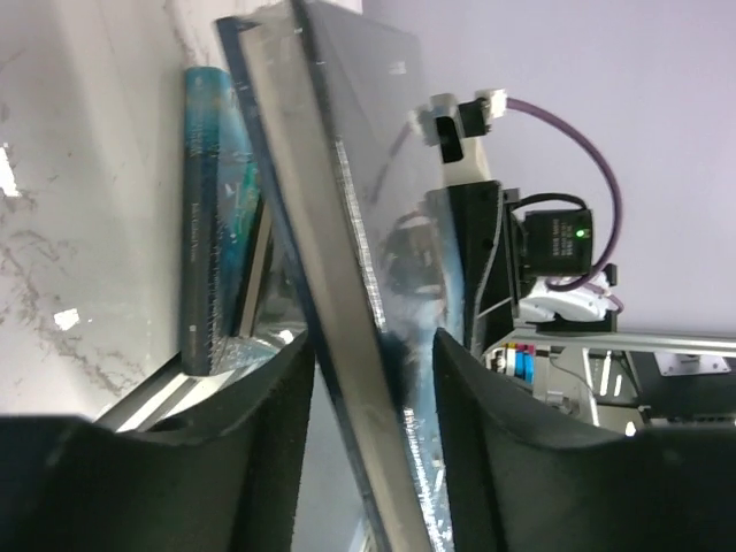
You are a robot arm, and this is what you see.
the spot at pixel (499, 201) distance from lens (inches): 10.8
the spot at pixel (275, 437) distance from viewpoint (inches): 3.2
farther item, the spot at pixel (53, 44) vs the spot at pixel (237, 388): spot at pixel (53, 44)
estimated depth of the spot at pixel (573, 296) (inches): 20.1
sensor-to-spot at pixel (113, 104) distance (inches): 10.2
the spot at pixel (662, 481) camera distance (inches): 1.2
